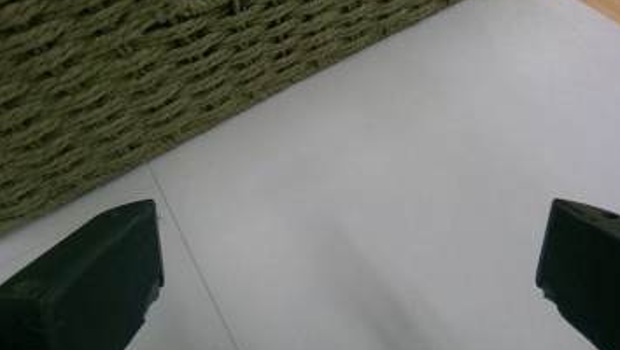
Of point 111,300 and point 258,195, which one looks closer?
point 111,300

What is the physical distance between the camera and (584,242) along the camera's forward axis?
78 millimetres

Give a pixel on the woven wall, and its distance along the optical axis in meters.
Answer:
(98, 76), 0.167 meters

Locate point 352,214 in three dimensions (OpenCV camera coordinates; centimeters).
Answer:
(2.2, 2.0, 19.2)

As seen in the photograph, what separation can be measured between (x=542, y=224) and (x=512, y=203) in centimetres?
1.6

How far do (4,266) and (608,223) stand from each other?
0.807ft

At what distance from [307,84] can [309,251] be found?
0.353 ft

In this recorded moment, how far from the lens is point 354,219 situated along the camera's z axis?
19.0cm

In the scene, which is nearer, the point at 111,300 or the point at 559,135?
the point at 111,300

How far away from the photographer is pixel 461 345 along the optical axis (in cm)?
15.7

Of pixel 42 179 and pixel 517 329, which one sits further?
pixel 42 179

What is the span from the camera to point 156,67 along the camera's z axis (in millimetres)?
179

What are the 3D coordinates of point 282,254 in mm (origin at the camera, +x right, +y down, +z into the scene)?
(-13, 39, 184)

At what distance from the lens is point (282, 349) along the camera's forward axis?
161 millimetres

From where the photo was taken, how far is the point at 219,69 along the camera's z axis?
200 mm

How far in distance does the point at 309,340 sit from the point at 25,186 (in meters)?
0.154

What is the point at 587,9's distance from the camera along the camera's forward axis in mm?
258

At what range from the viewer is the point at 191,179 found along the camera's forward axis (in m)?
0.209
